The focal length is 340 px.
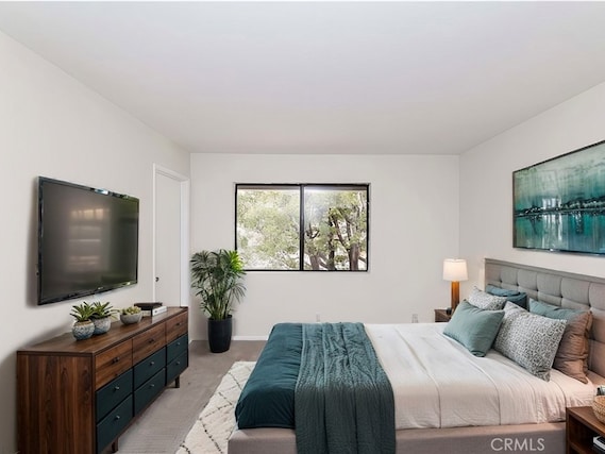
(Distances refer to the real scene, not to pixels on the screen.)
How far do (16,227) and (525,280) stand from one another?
3871 millimetres

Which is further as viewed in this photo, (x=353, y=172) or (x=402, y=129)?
(x=353, y=172)

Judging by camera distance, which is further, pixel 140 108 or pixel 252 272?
pixel 252 272

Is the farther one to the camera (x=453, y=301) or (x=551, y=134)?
(x=453, y=301)

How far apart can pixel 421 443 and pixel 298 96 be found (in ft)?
8.30

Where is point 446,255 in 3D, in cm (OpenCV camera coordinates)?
(205, 41, 475)

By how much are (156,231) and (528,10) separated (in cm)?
389

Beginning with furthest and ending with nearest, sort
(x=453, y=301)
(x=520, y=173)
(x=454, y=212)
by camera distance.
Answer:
(x=454, y=212) > (x=453, y=301) > (x=520, y=173)

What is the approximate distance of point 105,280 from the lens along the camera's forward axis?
277 centimetres

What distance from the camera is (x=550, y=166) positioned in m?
2.83

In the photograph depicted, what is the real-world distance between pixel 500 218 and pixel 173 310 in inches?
140

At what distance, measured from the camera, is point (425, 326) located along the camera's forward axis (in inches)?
132

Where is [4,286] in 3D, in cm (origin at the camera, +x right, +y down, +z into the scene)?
(-168, 34, 199)

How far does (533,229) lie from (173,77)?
326 centimetres

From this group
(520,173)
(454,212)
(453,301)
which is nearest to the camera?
(520,173)

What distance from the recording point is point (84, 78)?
8.21 ft

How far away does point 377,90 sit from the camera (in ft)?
8.39

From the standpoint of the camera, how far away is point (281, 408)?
2.03 metres

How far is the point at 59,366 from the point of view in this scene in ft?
6.68

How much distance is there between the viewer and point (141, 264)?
135 inches

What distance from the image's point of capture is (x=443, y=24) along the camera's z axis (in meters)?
1.73

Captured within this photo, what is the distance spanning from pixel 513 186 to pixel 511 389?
84.1 inches

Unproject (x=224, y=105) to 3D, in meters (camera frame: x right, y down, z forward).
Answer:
(-0.66, -1.04, 2.93)
